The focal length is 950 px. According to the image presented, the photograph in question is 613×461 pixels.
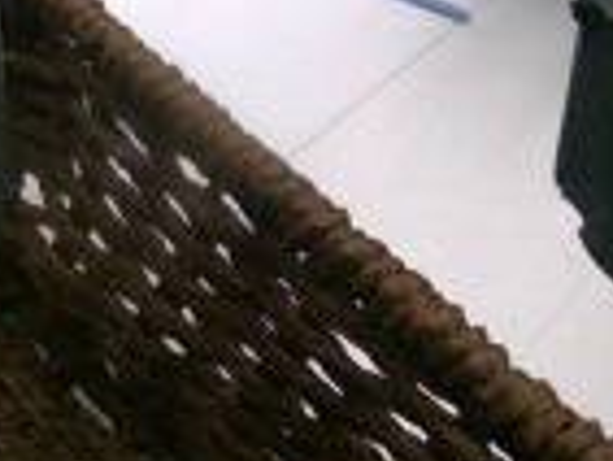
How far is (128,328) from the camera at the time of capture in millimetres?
200

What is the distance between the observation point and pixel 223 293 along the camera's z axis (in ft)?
0.57

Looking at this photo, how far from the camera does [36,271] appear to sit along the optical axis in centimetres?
21.8

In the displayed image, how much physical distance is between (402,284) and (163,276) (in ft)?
0.20

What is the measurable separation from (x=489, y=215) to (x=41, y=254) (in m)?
0.15

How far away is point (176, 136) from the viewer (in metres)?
0.16

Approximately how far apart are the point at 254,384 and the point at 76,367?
79 millimetres

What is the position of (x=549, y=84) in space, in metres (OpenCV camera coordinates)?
(0.087, -0.053, 0.347)

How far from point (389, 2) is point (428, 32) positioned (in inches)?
0.76

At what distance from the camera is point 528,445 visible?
13.6 centimetres

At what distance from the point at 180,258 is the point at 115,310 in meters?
0.03

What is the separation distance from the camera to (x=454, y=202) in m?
0.31

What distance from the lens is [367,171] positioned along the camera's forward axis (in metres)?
0.31

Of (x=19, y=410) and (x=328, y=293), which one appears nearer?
(x=328, y=293)

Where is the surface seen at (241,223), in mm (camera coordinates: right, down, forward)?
(-11, -1, 162)

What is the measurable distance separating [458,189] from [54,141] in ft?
0.52

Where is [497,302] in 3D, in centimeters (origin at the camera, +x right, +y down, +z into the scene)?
(5.6, 2.1, 29.0)

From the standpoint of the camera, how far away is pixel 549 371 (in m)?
0.28

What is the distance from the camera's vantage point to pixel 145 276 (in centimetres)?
18.9
